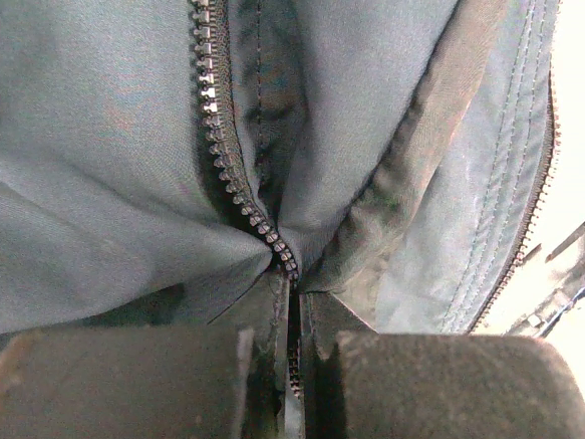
<question>What is the distance between the surface at 341,145 and the surface at 505,251, measured point to point? Measure in inches.</question>
<answer>The 3D distance between the surface at 341,145 and the surface at 505,251 comes to 3.9 in.</answer>
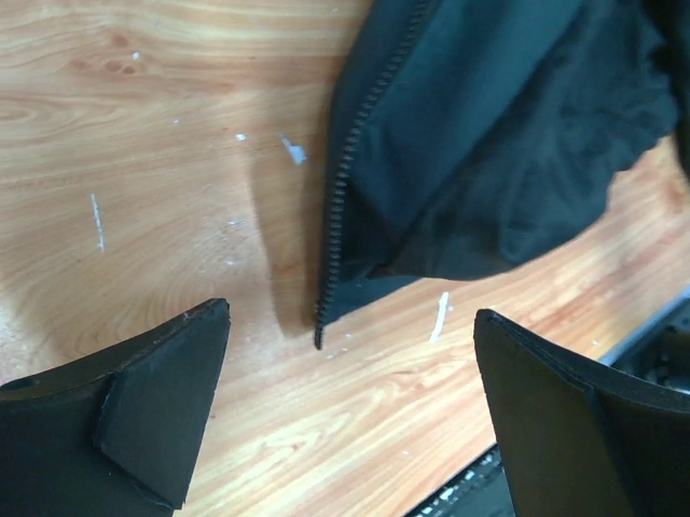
<question>What is the distance between the surface at 619,207 and the surface at 630,245, measured point to point? Measure in inches.</question>
<answer>The 3D distance between the surface at 619,207 and the surface at 630,245 comes to 1.7 in.</answer>
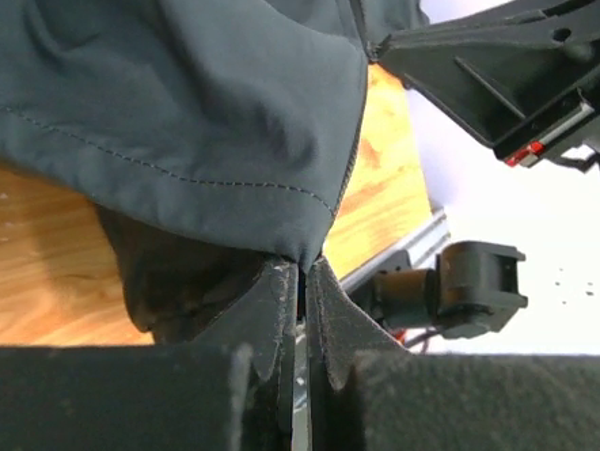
<question>What is the distance between the surface at 384,279 and the surface at 173,23, measured point to point? Measure in inches.</question>
<answer>The 3D distance between the surface at 384,279 and the surface at 173,23 comes to 17.1 in.</answer>
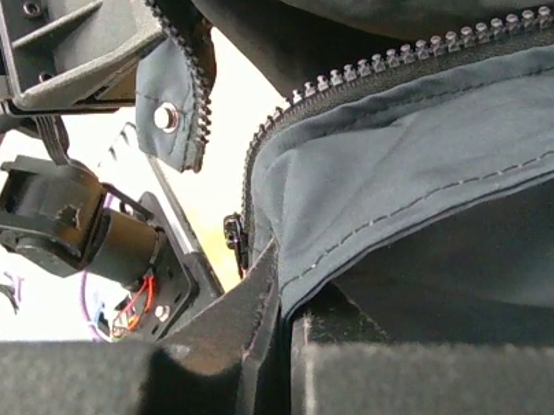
<question>What is the distance between the surface at 434,55 and the surface at 306,214, measured point to point? Measure in inches.</question>
<answer>The 3D distance between the surface at 434,55 and the surface at 306,214 comes to 2.0 in.</answer>
